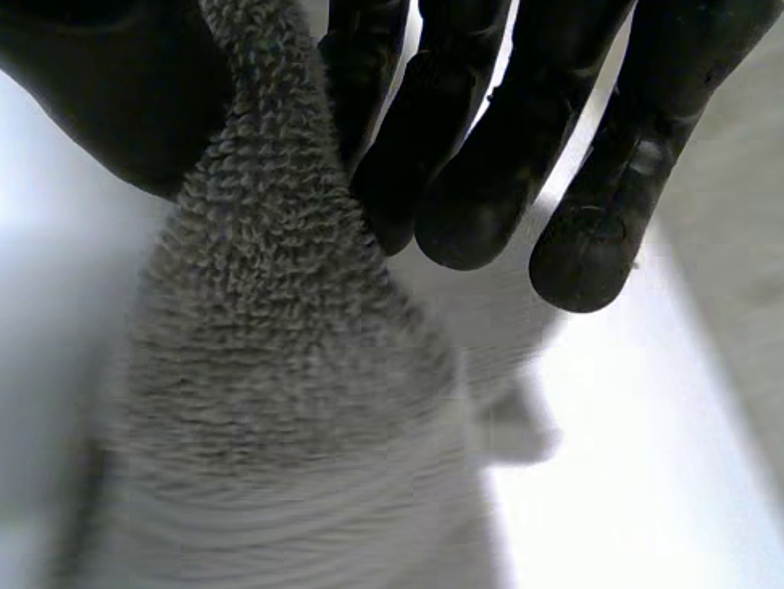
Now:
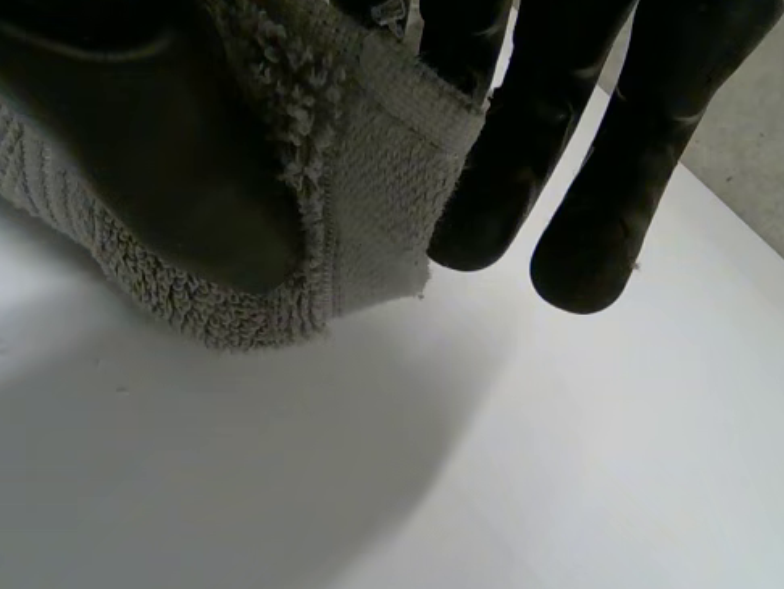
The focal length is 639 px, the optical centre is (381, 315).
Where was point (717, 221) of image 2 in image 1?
[769, 538]
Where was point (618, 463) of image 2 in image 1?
out of view
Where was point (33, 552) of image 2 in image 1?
out of view
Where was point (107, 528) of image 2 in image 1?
out of view
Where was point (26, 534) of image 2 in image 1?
out of view
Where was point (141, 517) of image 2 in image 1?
out of view
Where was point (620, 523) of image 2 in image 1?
out of view
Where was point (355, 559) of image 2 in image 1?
out of view
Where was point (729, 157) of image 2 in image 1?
out of view
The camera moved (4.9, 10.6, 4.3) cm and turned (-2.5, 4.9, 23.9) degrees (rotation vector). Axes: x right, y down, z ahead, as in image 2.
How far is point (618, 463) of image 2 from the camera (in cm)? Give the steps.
Match in image 1: out of view, so can't triangulate
Estimated depth ≈ 21.5 cm
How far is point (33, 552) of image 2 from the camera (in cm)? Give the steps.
Match in image 1: out of view, so can't triangulate
Estimated depth ≈ 10.6 cm
